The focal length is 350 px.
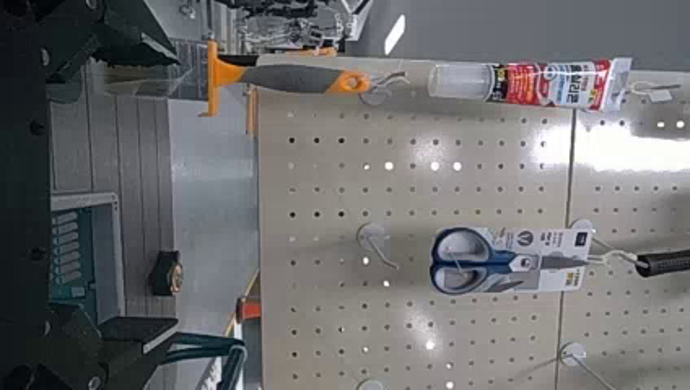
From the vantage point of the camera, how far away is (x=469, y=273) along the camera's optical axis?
1.225ft

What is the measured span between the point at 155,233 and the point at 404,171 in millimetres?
606

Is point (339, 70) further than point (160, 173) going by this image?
No

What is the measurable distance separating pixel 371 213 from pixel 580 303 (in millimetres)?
318

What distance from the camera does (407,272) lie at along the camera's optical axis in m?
0.44

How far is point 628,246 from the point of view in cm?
48.0

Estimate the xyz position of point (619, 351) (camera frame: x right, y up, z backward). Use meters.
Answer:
(0.384, -0.216, -0.494)

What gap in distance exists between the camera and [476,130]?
0.44 m

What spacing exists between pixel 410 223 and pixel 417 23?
3114 mm

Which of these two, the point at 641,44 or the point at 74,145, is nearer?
the point at 74,145

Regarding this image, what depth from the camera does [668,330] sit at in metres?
0.50

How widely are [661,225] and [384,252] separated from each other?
0.39m

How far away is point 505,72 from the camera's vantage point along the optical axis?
0.33 metres

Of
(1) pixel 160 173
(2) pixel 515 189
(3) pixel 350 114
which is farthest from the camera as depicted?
(1) pixel 160 173

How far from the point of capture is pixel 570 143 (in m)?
0.46

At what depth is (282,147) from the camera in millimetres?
410

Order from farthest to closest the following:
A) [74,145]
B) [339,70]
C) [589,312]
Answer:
[74,145] → [589,312] → [339,70]

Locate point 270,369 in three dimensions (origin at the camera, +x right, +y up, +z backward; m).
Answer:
(-0.094, -0.211, -0.433)

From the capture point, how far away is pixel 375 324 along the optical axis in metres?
0.44

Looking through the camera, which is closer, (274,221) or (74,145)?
(274,221)

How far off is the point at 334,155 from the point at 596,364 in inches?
18.51

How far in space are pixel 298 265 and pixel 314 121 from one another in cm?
17.3

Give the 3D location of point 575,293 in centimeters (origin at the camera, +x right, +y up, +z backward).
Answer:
(31.0, -12.9, -47.7)
